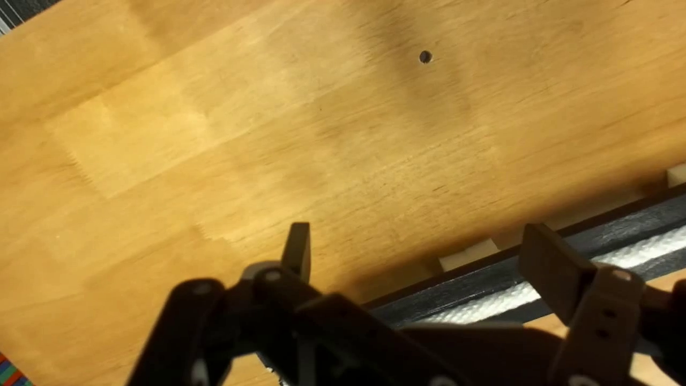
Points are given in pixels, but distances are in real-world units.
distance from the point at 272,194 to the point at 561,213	26.1 centimeters
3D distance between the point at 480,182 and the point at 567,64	11.3 centimeters
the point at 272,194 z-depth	35.1 centimeters
